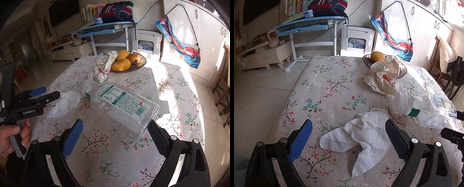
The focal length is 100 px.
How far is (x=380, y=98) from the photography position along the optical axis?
0.654 ft

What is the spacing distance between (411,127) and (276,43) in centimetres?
145.7

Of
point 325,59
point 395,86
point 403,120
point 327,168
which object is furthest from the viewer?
point 325,59

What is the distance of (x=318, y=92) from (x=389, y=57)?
0.613 ft

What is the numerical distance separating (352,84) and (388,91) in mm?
83

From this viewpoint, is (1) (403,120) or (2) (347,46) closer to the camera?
(1) (403,120)

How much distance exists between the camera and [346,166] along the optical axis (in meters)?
0.103

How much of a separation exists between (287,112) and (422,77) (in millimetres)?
425

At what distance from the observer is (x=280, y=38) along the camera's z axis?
0.947 m

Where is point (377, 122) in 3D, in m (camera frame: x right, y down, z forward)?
(0.047, 0.049, 0.154)

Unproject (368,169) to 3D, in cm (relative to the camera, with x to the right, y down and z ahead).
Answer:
(2.6, 10.4, 10.0)

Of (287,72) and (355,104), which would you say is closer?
(355,104)

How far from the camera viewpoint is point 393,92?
0.196 metres

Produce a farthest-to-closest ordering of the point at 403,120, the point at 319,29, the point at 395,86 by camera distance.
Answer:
the point at 319,29, the point at 395,86, the point at 403,120

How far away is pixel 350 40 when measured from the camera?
0.971m

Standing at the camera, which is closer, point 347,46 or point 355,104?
point 355,104

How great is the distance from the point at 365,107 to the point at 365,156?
8.9 cm

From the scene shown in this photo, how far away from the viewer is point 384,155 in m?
0.116

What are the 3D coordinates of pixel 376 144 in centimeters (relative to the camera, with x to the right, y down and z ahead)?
(4.2, 7.7, 12.8)

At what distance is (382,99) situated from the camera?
0.198 meters

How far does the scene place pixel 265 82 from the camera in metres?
0.853

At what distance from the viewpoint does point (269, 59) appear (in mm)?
936

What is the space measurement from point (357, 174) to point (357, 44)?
1124 mm
